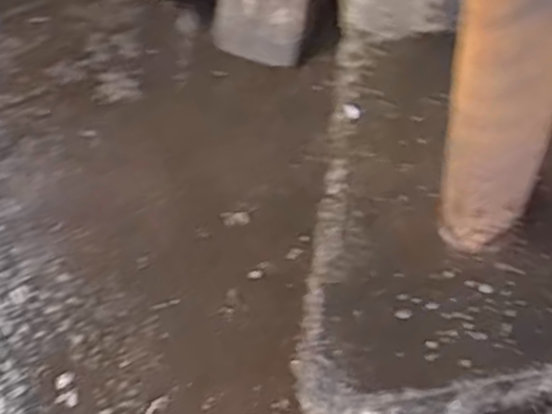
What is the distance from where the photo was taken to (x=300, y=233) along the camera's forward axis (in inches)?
61.61

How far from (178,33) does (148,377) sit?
82.9cm

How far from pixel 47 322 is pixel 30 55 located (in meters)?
0.67

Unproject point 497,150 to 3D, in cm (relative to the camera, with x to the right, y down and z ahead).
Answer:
(30.2, -7.7, 98.8)

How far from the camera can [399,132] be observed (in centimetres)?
147.5

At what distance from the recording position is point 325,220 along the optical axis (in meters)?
1.40

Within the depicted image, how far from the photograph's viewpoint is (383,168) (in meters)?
1.42

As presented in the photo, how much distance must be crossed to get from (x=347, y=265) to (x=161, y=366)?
0.40m

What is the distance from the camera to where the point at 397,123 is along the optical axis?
4.870 feet

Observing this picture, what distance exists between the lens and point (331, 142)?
1527mm

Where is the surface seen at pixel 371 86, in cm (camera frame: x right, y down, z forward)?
(20.1, -24.8, 153.7)

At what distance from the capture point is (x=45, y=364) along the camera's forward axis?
58.84 inches

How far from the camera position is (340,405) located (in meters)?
1.22

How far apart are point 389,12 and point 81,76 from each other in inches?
28.55

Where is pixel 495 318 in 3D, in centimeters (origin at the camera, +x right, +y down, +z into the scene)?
(37.5, 18.9, 123.9)

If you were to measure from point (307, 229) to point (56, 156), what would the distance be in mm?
564

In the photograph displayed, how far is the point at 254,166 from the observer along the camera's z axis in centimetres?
172.7
